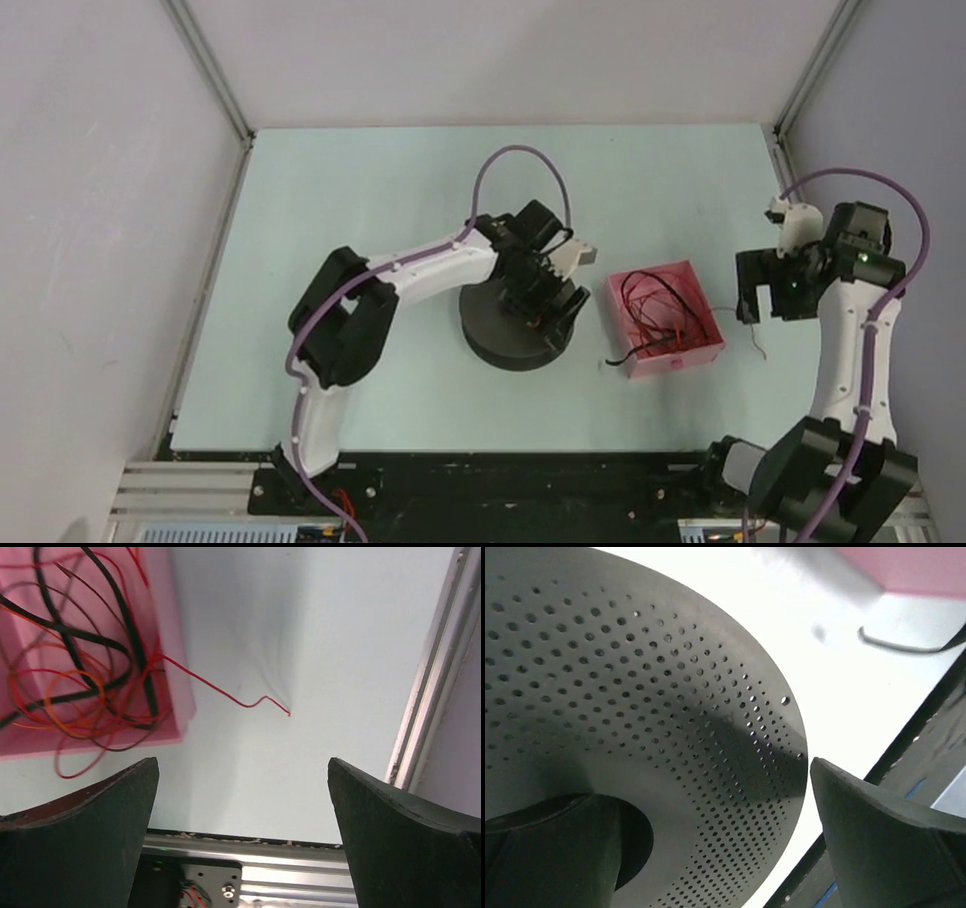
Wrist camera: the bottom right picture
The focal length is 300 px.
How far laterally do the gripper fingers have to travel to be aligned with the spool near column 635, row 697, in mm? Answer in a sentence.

Measured left/right from the fingertips, the spool near column 635, row 697 sits 27 mm to the left.

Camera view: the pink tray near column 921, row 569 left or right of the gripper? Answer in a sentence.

The pink tray near column 921, row 569 lies to the gripper's right.

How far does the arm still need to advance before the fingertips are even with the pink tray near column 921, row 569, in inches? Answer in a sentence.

To be level with the pink tray near column 921, row 569, the gripper must still advance 2.7 in.

